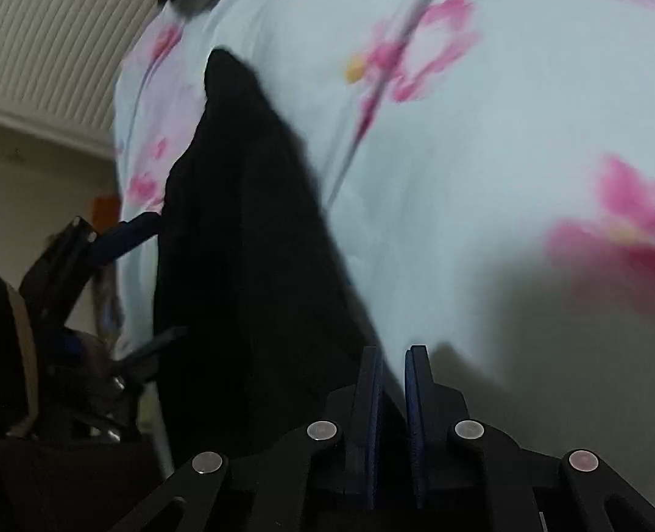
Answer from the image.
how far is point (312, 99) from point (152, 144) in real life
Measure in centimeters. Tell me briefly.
Point (152, 144) and point (312, 99) sit about 35.5 centimetres from each other.
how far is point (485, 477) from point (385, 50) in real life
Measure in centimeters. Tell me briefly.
Point (385, 50) and point (485, 477) sit about 20.4 centimetres from each other.
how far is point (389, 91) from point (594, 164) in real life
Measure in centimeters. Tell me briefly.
Point (594, 164) and point (389, 91) sit about 11.2 centimetres from each other.
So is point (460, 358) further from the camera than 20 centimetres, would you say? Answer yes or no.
No.
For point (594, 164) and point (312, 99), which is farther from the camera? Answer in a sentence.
In terms of distance to the camera, between point (594, 164) and point (312, 99) the larger belongs to point (312, 99).
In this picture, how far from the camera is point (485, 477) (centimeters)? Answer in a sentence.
From the viewpoint of this photo, point (485, 477) is 6.3 centimetres away.
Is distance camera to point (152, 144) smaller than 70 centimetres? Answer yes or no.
Yes.
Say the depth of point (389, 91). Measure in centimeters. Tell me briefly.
Measured from the camera, point (389, 91) is 17.6 centimetres away.
